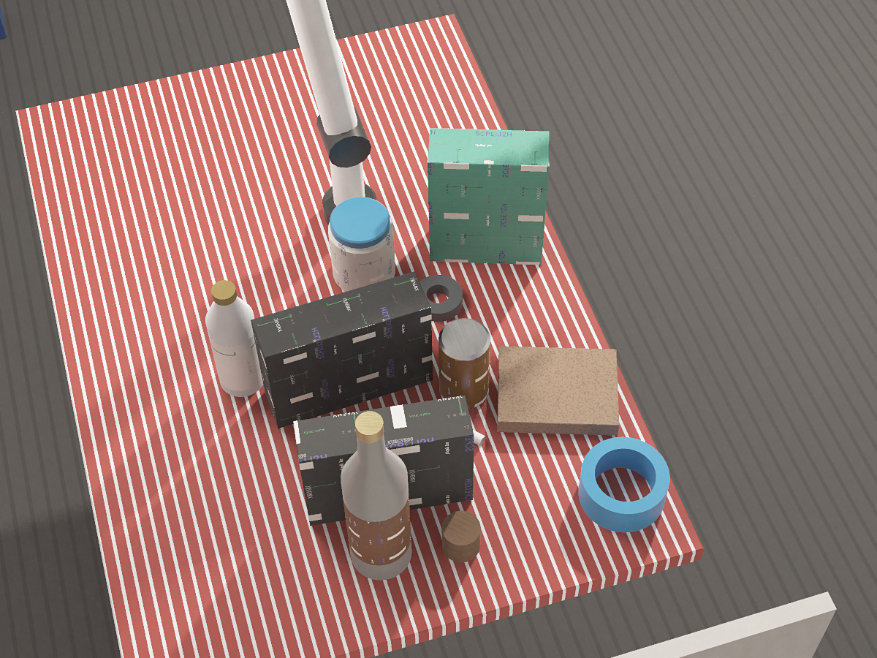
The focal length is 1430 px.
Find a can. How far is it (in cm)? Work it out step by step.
Pixel: (464, 360)
Endpoints: (438, 363), (489, 363)
Size in pixels = 489 - 438 = 51 px
Actual size ~ 6.4 cm
Depth = focal length * actual size / size in pixels = 1430 * 6.4 / 51 = 179.5 cm
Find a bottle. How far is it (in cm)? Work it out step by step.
Pixel: (233, 341)
Endpoints: (211, 343), (253, 334)
Size in pixels = sqrt((253 - 211)**2 + (343 - 334)**2) = 43 px
Actual size ~ 5.5 cm
Depth = focal length * actual size / size in pixels = 1430 * 5.5 / 43 = 182.9 cm
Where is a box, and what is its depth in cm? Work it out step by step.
Pixel: (557, 390)
Endpoints: (497, 389), (617, 392)
Size in pixels = sqrt((617 - 497)**2 + (392 - 389)**2) = 120 px
Actual size ~ 15.7 cm
Depth = focal length * actual size / size in pixels = 1430 * 15.7 / 120 = 187.1 cm
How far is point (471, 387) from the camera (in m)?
1.851
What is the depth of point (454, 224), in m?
1.972
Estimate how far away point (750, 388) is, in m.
2.801
